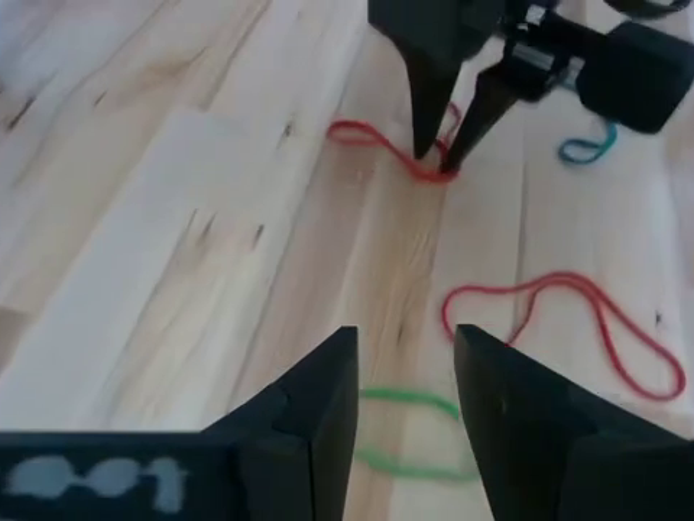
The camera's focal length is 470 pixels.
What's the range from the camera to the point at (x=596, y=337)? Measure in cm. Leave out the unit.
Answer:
23.0
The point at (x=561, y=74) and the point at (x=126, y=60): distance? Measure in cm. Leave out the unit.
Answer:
27.3
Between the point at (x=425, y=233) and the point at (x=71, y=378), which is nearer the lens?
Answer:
point at (x=71, y=378)
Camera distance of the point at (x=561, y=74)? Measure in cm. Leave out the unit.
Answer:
21.0
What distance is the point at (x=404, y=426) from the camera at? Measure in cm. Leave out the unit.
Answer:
20.3
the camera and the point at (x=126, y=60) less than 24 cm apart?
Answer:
no
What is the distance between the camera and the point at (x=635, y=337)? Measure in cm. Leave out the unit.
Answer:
23.1
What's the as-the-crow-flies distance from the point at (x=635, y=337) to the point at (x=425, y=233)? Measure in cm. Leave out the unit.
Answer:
12.0
